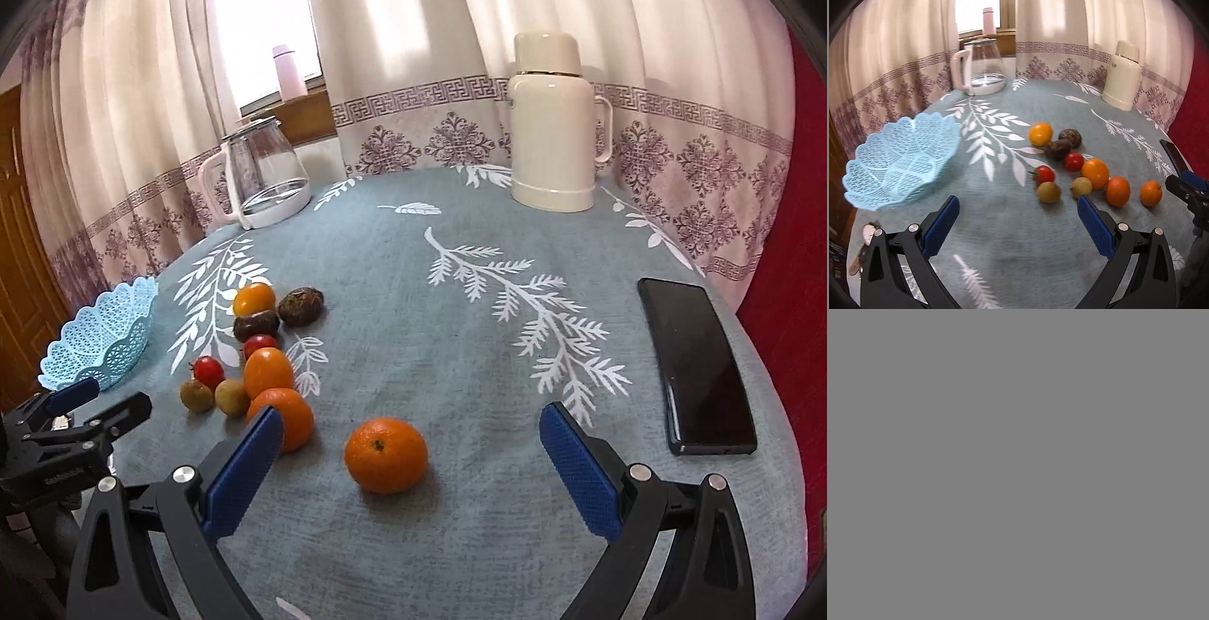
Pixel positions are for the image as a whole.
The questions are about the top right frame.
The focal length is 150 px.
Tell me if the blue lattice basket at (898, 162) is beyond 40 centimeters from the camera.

no

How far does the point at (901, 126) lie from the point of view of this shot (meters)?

About 0.222 meters.

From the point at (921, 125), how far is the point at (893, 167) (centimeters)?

Looks like 9.9 centimeters.

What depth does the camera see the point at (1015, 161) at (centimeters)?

22.1 centimeters or so.

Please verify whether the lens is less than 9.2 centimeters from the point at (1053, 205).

no

